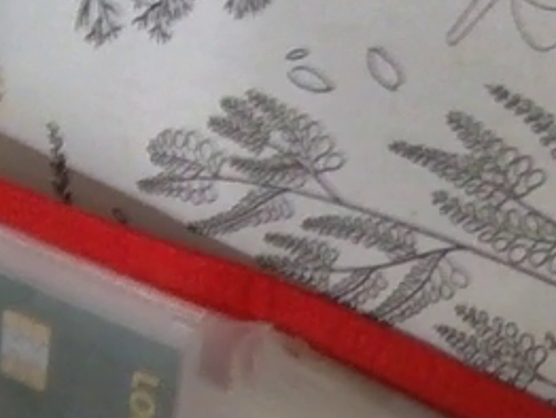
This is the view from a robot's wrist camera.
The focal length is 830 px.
Input: Is the distance from the camera to the spot at (542,128) smaller than the distance from the camera to the spot at (279,155)?
Output: Yep.
Input: the spot at (71,117) further than 10 centimetres from cam
Output: Yep.
Input: From this vantage point, how far off is the spot at (219,298)?
Output: 10.9 centimetres.
Input: The spot at (128,300) vs the spot at (523,164): is the first one farther from the camera?
Output: Yep.
Input: distance camera the spot at (283,20)
Output: 10.2 centimetres.
Input: Distance, the spot at (219,298) to the spot at (128,300)?
Output: 1.2 centimetres.
Input: how far is it the spot at (279,155) to the spot at (523,164)
Output: 3.2 centimetres.
